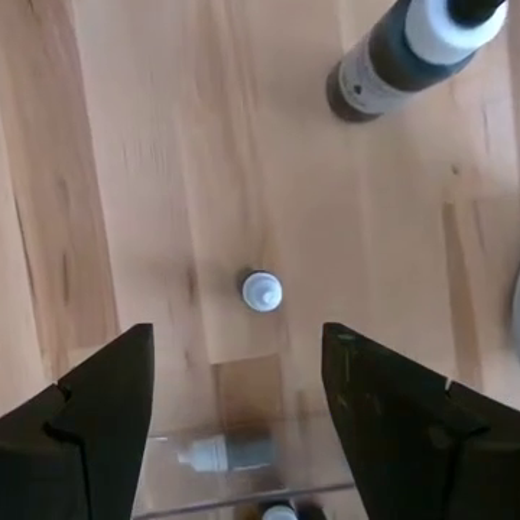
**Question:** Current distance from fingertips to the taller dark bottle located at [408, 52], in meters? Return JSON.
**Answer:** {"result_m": 0.126}

